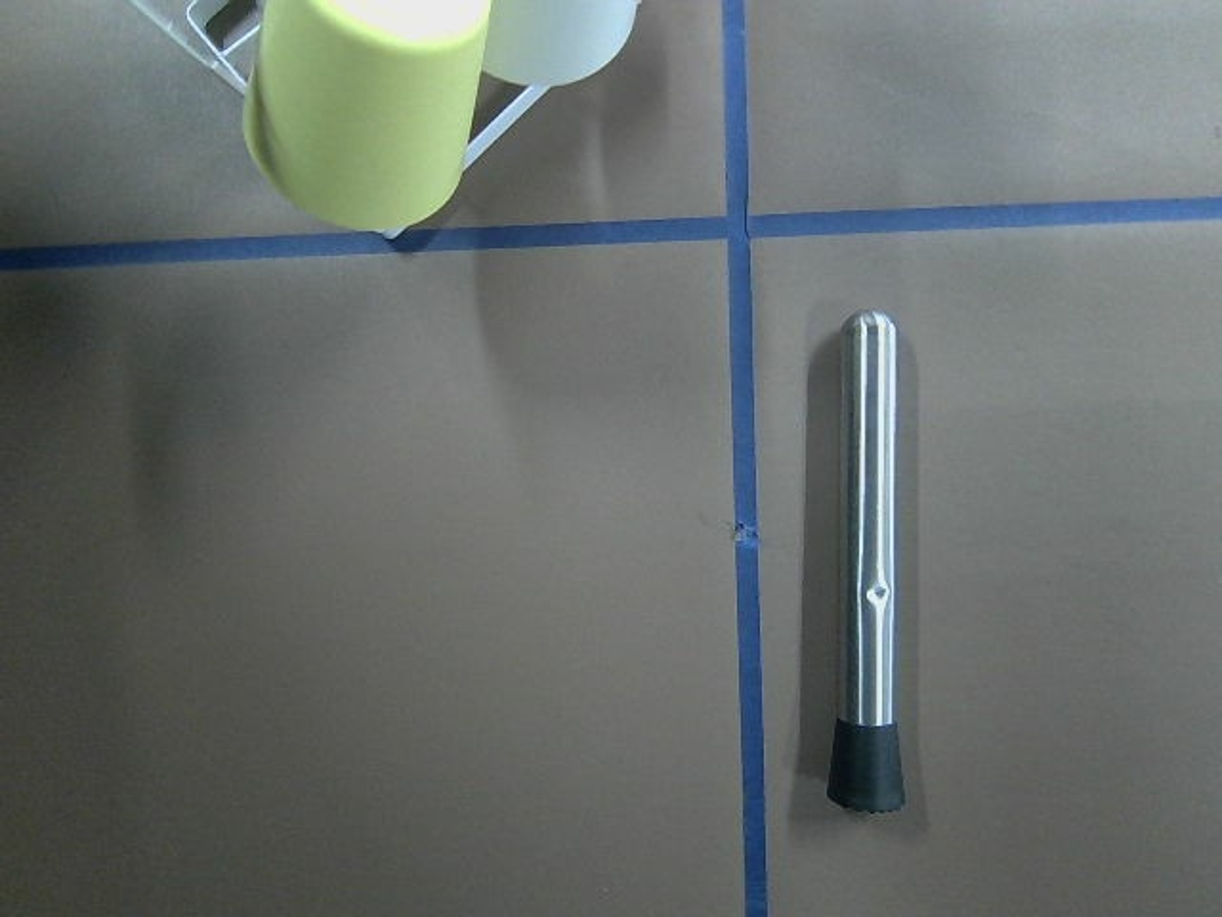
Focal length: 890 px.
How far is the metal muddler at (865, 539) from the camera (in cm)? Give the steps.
True size ≈ 20.6 cm
Endpoints: (865, 312), (865, 810)
Apparent size = 810 − 312 = 498 px
Depth = focal length × true size / apparent size = 890 × 20.6 / 498 = 36.8 cm
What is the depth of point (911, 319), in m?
0.385
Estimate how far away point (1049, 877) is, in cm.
38.9
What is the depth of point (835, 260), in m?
0.386
